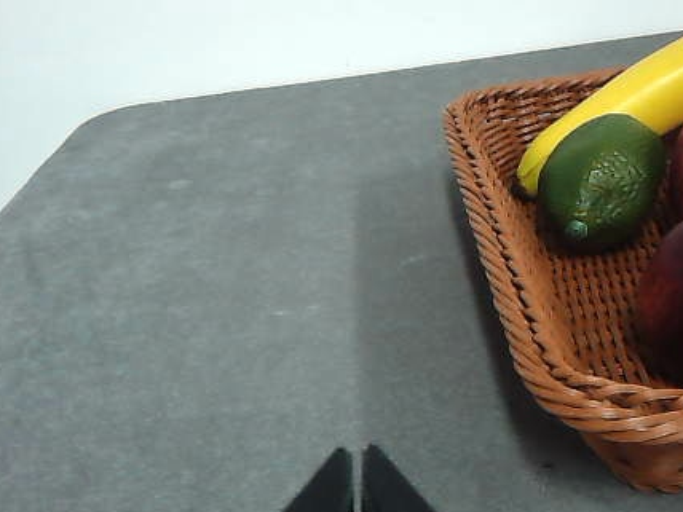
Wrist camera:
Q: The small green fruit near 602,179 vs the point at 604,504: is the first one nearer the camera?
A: no
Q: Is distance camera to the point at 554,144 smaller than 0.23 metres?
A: no
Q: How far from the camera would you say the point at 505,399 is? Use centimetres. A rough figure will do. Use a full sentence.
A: The z-distance from the camera to the point at 505,399 is 30 centimetres.
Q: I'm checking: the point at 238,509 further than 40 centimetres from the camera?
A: no
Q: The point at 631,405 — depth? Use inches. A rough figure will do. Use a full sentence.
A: From the lens, the point at 631,405 is about 8 inches away.
